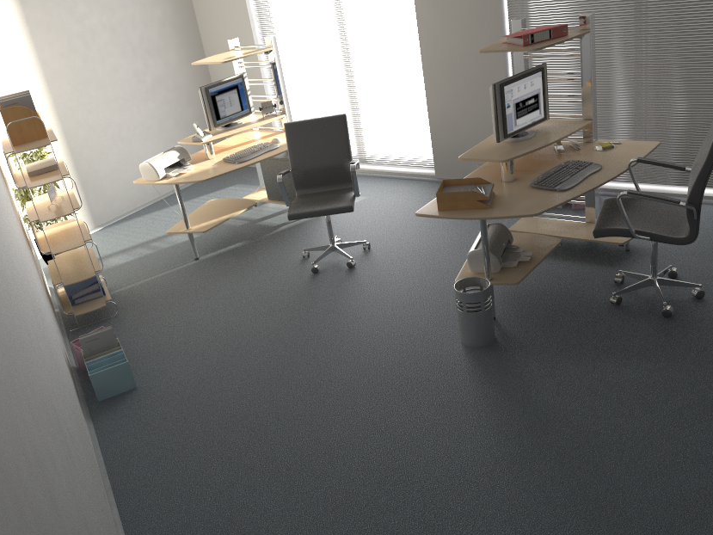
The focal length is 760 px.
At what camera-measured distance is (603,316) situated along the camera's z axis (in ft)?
15.1

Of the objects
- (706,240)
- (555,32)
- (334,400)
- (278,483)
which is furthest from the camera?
(706,240)

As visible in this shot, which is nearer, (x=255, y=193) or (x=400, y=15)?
(x=400, y=15)

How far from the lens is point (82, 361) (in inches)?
196

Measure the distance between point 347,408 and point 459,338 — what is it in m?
0.89

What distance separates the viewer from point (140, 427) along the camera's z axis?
170 inches

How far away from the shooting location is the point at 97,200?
756cm

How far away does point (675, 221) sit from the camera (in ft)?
14.7

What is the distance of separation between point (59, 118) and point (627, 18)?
16.4ft

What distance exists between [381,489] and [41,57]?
17.6 feet

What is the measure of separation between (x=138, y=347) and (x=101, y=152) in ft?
10.0

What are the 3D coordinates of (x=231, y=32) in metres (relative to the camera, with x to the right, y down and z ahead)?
(-1.31, -2.47, 8.00)

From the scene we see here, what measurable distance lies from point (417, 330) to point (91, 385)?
2.12 m

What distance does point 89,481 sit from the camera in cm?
294

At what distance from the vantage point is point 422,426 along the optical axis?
3.93m

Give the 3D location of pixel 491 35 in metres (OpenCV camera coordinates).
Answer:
(1.09, -1.88, 6.28)

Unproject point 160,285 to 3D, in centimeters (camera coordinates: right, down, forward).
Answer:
(-158, 15, 608)

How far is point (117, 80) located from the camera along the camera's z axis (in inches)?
297

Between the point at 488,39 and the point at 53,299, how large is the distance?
13.5 feet

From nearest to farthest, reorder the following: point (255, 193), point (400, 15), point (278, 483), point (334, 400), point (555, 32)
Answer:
point (278, 483), point (334, 400), point (555, 32), point (400, 15), point (255, 193)

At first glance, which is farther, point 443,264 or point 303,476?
point 443,264

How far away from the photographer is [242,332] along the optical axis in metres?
5.15

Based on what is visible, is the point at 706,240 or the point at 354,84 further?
the point at 354,84
